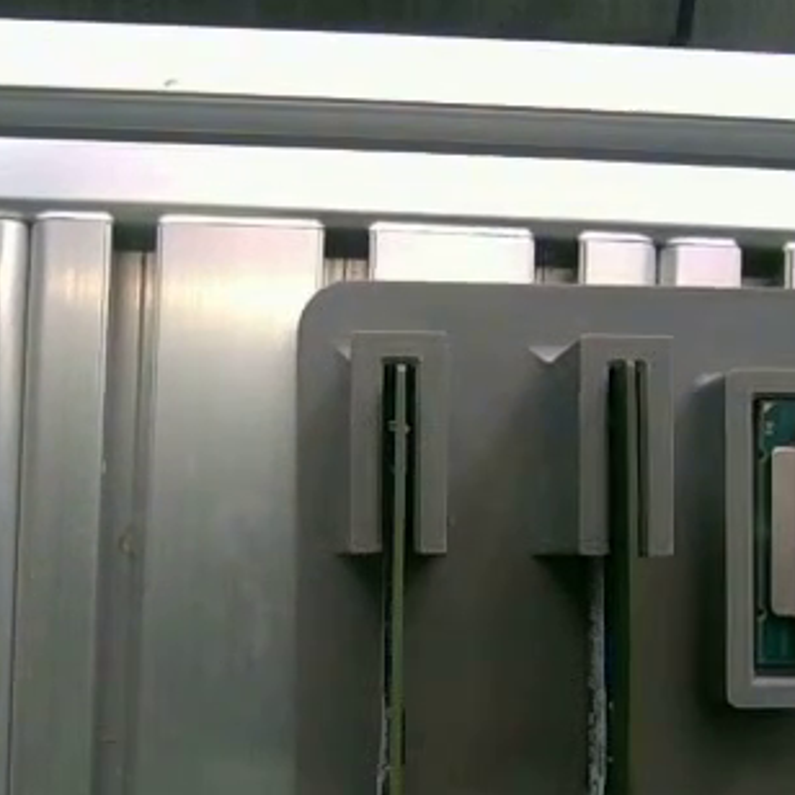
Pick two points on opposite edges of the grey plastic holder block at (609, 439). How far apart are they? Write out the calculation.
True span ~ 3.5 cm
Opposite edges: (609, 336), (609, 553)
Span in pixels = 553 - 336 = 217 px
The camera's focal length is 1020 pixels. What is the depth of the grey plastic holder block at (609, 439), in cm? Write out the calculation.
Distance from the camera = focal length * true span / span in pixels = 1020 * 3.5 / 217 = 16.5 cm
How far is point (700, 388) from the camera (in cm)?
18.5
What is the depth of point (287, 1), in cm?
105.2
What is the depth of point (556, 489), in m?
0.177
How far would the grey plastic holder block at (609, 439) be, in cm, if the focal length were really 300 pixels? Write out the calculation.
Distance from the camera = focal length * true span / span in pixels = 300 * 3.5 / 217 = 4.8 cm
